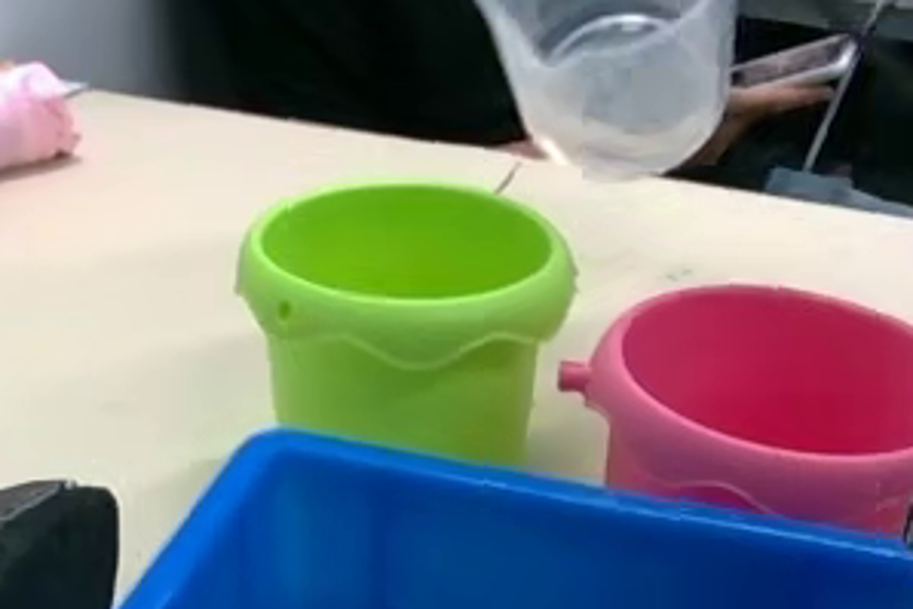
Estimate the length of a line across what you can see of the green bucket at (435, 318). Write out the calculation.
Real span ≈ 9.9 cm
Edge pixels: (239, 281), (546, 339)
Apparent span = √((546 − 239)² + (339 − 281)²) = 312 px
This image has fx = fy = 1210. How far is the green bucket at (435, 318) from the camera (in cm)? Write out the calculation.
Depth = focal length × real span / apparent span = 1210 × 9.9 / 312 = 38.4 cm
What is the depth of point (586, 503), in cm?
29.9
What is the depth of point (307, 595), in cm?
32.5
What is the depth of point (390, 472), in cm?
30.9
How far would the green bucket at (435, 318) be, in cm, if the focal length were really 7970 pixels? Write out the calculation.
Depth = focal length × real span / apparent span = 7970 × 9.9 / 312 = 252.9 cm
